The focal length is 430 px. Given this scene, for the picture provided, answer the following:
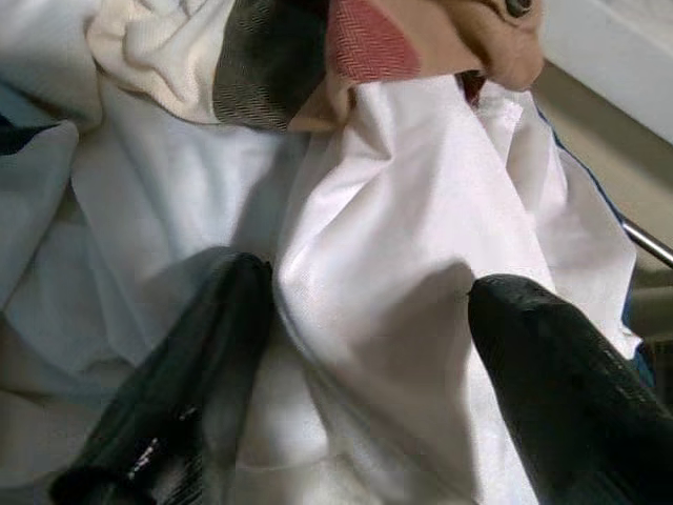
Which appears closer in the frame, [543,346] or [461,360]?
[543,346]

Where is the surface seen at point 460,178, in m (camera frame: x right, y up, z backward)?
(0.032, 0.018, -0.112)

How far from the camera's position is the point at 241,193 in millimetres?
110

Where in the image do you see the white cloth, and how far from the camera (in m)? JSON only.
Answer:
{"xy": [400, 211], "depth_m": 0.104}

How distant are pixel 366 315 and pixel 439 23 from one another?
0.226 ft

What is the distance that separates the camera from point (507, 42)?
10.6 cm

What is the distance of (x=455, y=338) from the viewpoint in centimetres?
10.5

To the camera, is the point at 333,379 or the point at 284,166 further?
the point at 284,166

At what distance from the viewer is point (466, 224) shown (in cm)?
11.2

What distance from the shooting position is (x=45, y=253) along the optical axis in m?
0.10

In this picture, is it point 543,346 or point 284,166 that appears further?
point 284,166

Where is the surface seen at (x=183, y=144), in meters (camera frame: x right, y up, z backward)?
(-0.040, 0.027, -0.111)

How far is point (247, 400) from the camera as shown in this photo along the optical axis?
0.09 meters

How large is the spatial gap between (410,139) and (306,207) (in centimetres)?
3.3

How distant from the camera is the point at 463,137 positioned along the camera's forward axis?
11.4cm

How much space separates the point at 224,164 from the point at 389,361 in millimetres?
64

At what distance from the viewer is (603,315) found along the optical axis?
155mm

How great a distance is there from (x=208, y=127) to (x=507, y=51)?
0.08 m
